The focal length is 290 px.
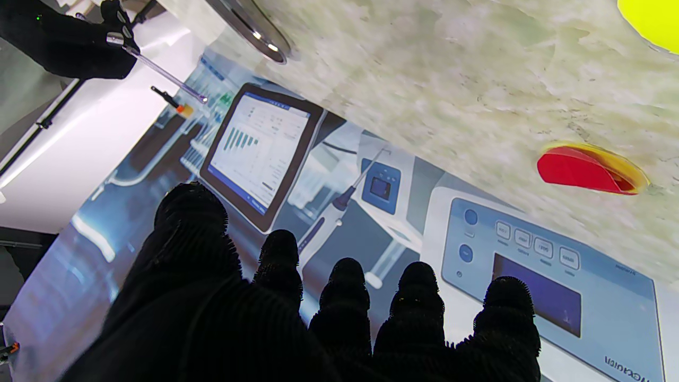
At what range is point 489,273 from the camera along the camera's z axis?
1.666 ft

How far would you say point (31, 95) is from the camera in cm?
116.8

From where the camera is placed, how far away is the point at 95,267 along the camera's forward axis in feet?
2.92

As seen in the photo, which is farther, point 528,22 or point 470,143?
point 470,143

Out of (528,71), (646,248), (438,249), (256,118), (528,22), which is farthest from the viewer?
(256,118)

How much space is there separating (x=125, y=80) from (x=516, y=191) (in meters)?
1.43

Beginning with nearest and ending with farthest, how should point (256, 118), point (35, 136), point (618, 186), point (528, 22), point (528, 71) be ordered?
point (528, 22), point (528, 71), point (618, 186), point (256, 118), point (35, 136)

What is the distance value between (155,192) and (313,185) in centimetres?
56.0

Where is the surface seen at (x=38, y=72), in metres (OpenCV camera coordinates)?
(-1.270, -0.498, 1.211)

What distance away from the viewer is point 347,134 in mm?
734

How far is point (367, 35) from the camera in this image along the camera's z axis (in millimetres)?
297

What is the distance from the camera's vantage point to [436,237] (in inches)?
22.06

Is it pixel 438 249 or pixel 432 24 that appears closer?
pixel 432 24

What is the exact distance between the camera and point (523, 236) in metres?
0.51

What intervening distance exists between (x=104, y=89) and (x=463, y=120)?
136.6 cm

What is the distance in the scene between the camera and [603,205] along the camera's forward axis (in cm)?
30.7

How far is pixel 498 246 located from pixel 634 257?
0.580ft

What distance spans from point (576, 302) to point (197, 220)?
586 millimetres

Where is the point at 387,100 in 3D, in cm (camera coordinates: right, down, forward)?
(7.4, -12.9, 41.7)

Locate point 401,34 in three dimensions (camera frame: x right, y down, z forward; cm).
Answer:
(5.9, -14.0, 26.1)

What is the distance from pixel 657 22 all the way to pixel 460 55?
0.12 m

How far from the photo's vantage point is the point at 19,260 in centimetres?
261.5

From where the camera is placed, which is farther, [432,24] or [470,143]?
[470,143]
